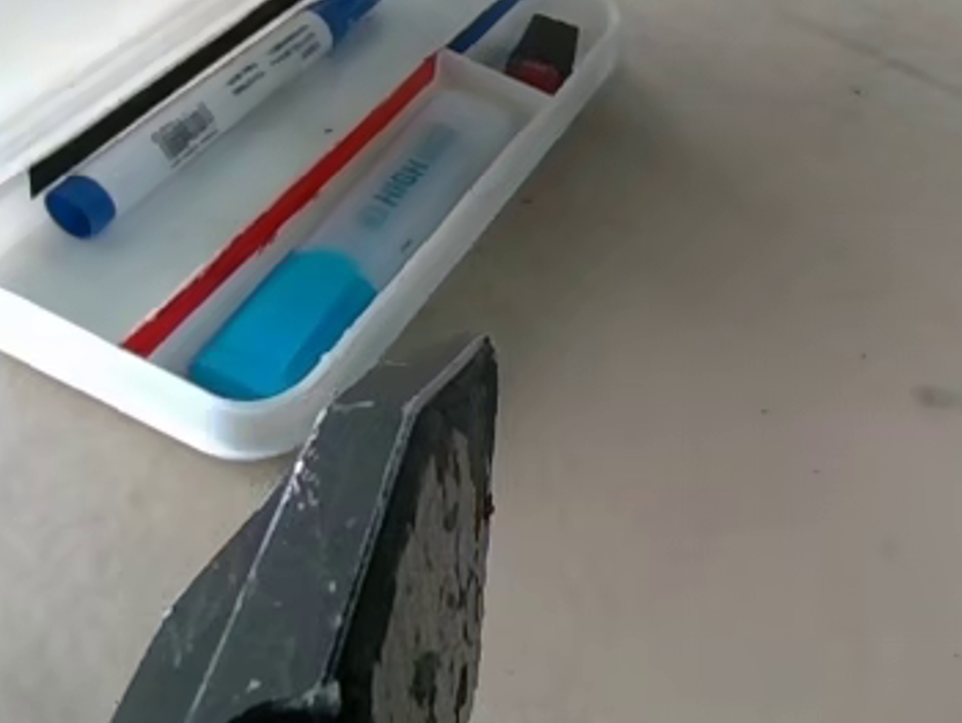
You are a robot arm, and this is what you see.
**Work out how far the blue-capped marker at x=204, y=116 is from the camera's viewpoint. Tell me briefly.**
0.261 meters from the camera.

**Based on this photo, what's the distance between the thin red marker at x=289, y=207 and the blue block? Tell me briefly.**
Straight line: 0.037 meters.

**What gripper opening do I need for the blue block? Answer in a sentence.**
It measures about 0.020 meters.

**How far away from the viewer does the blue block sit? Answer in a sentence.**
I'd estimate 0.233 meters.

